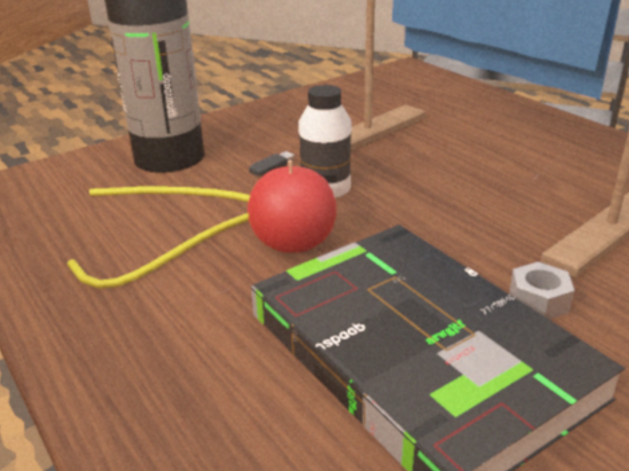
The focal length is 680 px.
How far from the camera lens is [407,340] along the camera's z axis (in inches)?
16.89

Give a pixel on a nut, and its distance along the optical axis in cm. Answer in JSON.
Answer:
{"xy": [544, 280], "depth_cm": 50.6}

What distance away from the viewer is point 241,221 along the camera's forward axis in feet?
1.97

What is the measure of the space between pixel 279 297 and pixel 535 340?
0.17 m

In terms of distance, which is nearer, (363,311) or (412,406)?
(412,406)

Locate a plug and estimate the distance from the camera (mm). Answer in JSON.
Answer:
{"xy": [271, 163], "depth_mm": 684}

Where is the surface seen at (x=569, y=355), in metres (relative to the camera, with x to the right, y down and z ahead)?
(0.155, 0.073, 0.416)

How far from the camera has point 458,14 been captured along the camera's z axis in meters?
0.59

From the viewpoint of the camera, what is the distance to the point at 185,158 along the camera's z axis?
0.69 meters

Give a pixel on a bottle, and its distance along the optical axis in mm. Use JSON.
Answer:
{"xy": [327, 138], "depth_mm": 606}

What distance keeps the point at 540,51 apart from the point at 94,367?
0.42 metres

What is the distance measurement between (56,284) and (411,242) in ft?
0.92

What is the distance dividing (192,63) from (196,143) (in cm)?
8.2

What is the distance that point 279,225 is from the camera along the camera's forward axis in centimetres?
52.3

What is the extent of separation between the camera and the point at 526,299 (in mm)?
484

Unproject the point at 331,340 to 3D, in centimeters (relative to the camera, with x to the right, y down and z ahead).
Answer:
(1.1, 6.7, 43.0)

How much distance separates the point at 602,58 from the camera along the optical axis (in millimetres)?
533

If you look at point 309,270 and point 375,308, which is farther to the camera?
point 309,270

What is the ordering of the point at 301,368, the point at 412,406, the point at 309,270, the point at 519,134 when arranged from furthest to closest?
the point at 519,134 > the point at 309,270 > the point at 301,368 > the point at 412,406

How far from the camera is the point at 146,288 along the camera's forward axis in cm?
52.5
